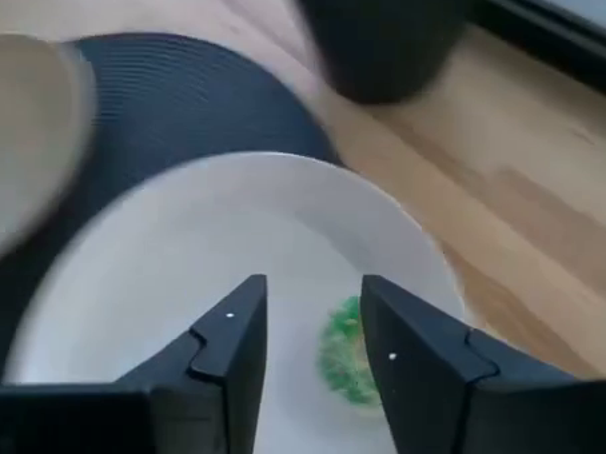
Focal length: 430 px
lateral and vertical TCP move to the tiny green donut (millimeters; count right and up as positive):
(+17, -56)
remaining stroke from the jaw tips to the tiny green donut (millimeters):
50
